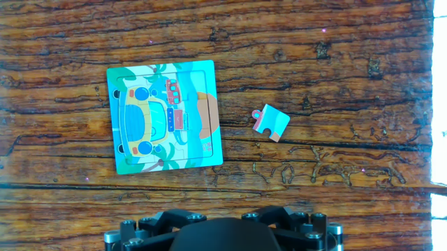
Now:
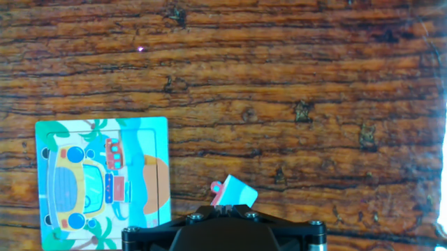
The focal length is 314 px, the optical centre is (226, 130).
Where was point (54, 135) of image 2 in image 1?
[123, 79]
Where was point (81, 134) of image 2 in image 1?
[145, 77]
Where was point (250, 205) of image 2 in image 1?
[284, 128]
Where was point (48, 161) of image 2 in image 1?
[119, 100]
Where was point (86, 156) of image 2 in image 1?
[150, 94]
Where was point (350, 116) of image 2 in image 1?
[360, 52]
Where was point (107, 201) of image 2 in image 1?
[169, 130]
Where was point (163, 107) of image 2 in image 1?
[209, 53]
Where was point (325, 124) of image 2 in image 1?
[341, 59]
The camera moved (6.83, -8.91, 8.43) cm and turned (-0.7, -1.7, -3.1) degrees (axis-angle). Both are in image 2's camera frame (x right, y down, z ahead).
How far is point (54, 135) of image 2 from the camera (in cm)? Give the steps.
Match in image 1: (123, 79)
Lens distortion: small
With the camera's turn undone = (123, 79) rotated by (0.7, 1.7, 3.1) degrees = (136, 70)
Shift in x = 136 - 54 = 82 px
Pixels from centre = 136 - 226 = -90 px
Depth = (focal length × move right - pixels from centre × move ahead) / shift = (314 × 6.83 - (-90) × 8.43) / 82 = (2144.62 - (-758.7)) / 82 = 2903.32 / 82 = 35.4 cm
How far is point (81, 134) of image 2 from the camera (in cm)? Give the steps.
Match in image 1: (145, 77)
Lens distortion: small
With the camera's turn undone = (145, 77) rotated by (0.7, 1.7, 3.1) degrees = (158, 69)
Shift in x = 158 - 81 = 77 px
Pixels from centre = 158 - 226 = -68 px
Depth = (focal length × move right - pixels from centre × move ahead) / shift = (314 × 6.83 - (-68) × 8.43) / 77 = (2144.62 - (-573.24)) / 77 = 2717.86 / 77 = 35.3 cm
